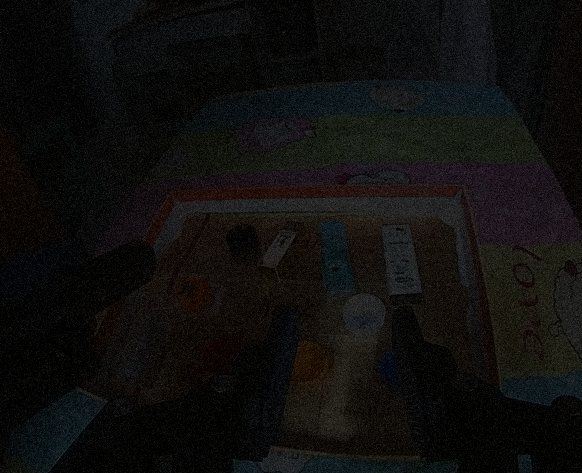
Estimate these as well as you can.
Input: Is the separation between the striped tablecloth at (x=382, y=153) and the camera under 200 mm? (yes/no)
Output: no
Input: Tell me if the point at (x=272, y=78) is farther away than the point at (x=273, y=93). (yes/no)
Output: yes
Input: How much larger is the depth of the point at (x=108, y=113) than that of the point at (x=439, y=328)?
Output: The point at (x=108, y=113) is 2345 mm farther back.
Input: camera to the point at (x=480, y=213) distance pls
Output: Roughly 302 mm from the viewpoint.
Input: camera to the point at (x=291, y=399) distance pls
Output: Its depth is about 224 mm.
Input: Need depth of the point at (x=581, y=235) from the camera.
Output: About 258 mm from the camera.
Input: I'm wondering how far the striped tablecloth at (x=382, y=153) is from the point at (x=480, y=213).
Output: About 138 mm, straight-line.
